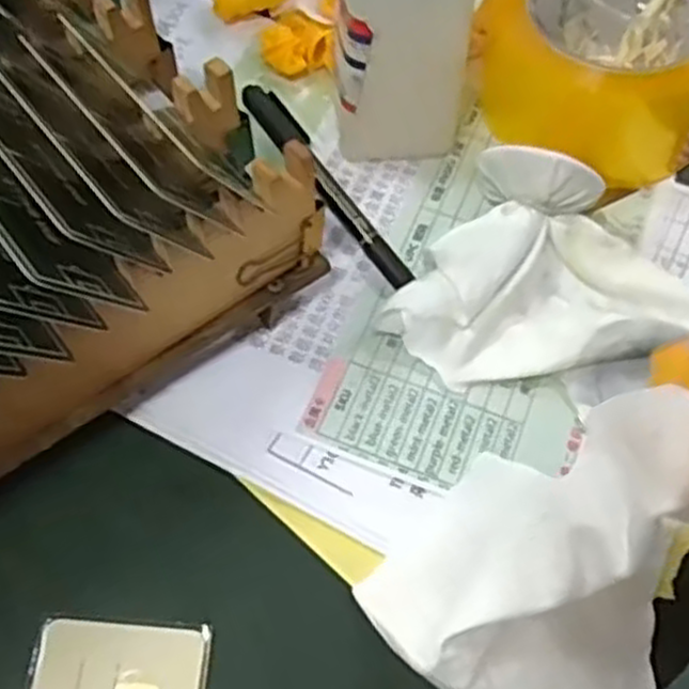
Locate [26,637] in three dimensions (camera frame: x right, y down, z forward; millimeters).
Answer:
(-108, 99, 287)

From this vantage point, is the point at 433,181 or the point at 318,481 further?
the point at 433,181

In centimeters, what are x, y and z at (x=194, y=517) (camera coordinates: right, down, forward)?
(-5.4, 6.3, 30.6)

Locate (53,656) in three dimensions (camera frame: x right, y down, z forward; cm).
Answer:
(-9.7, 10.4, 28.2)

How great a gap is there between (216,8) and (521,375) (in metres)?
0.247

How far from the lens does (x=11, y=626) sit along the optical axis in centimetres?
28.7

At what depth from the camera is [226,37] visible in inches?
16.77

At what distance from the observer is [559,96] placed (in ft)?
1.199

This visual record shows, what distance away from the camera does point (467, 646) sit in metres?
0.258

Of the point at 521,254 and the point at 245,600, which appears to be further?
the point at 521,254

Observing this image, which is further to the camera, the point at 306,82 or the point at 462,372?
the point at 306,82

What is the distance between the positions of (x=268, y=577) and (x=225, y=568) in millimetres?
15

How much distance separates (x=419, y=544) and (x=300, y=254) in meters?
0.118

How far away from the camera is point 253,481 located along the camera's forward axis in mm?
311

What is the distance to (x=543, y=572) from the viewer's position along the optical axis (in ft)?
0.847

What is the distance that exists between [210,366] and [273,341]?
28 mm

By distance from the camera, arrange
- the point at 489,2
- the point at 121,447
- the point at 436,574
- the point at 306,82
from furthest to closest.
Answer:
the point at 306,82 → the point at 489,2 → the point at 121,447 → the point at 436,574

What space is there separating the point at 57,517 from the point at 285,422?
0.089 m

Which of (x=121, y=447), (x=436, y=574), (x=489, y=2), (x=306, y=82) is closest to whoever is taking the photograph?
(x=436, y=574)

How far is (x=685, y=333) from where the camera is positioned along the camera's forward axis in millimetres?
321

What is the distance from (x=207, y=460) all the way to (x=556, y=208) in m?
0.173

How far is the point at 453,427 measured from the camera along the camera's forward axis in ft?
1.061

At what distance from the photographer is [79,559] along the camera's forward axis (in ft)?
0.975
